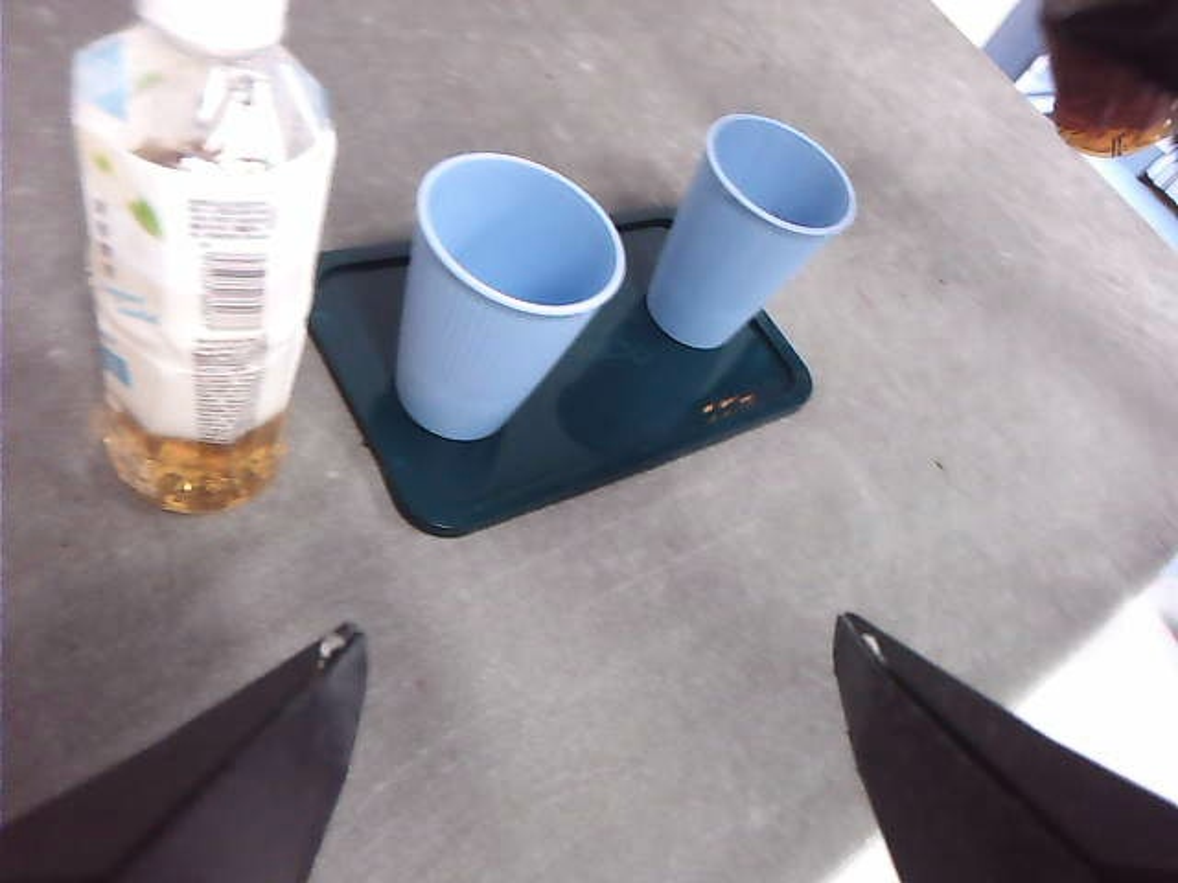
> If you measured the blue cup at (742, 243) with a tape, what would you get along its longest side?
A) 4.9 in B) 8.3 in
A
